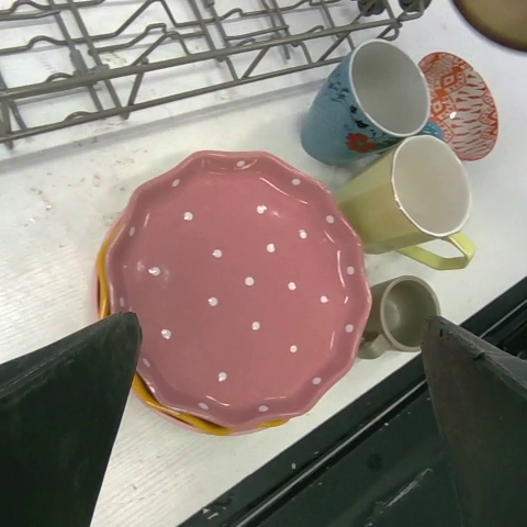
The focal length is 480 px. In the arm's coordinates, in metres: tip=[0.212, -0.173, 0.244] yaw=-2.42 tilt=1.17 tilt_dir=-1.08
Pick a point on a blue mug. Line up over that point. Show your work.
Blue mug: pixel (361, 129)
Going straight down, the gripper lands at: (139, 352)
Offset right in the image ≈ 0.136 m
Offset up in the image ≈ 0.173 m
Image right, in the arm's axes = (cos(yaw), sin(yaw)) = (cos(-2.42), sin(-2.42)) = (-0.751, -0.661)
Image up, in the arm's axes = (-sin(yaw), cos(yaw)) = (0.661, -0.751)
Move = offset right × image right + offset up × image up = 0.136 × (-0.751, -0.661) + 0.173 × (0.661, -0.751) = (0.012, -0.220) m
Target = tip + move = (0.212, -0.173) + (0.012, -0.220) = (0.224, -0.393) m
Length of the move = √(0.012² + (-0.220)²) = 0.220 m
Already lined up (within 0.02 m)? 0.220 ≥ 0.02, so no
